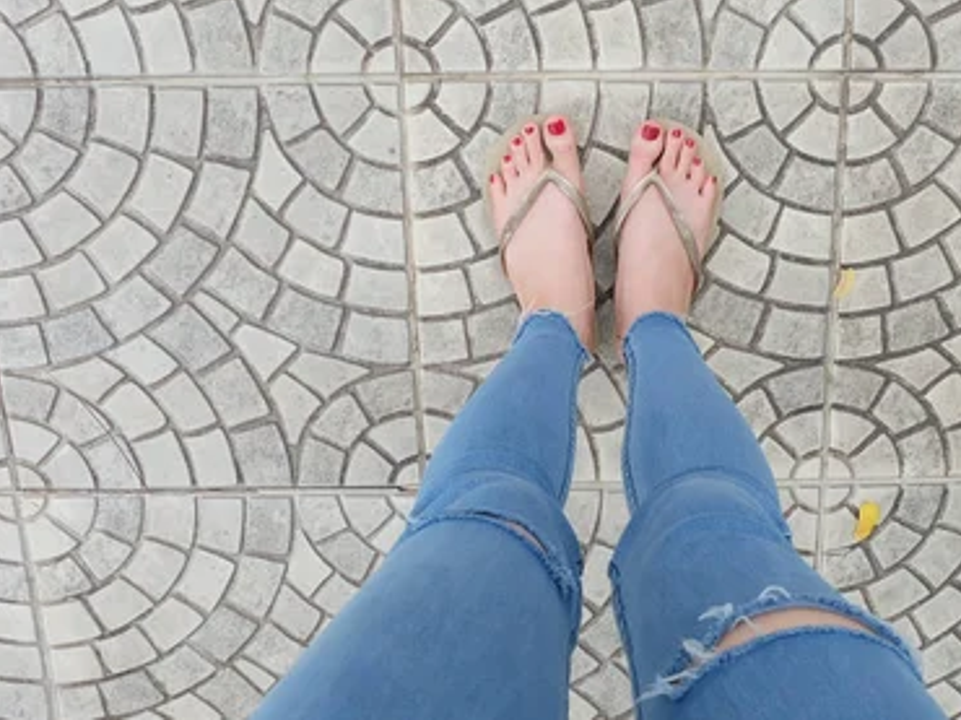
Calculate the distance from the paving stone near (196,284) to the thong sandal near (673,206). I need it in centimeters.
44
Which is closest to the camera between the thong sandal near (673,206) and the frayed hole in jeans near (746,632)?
frayed hole in jeans
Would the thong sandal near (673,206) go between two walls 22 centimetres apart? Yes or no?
yes
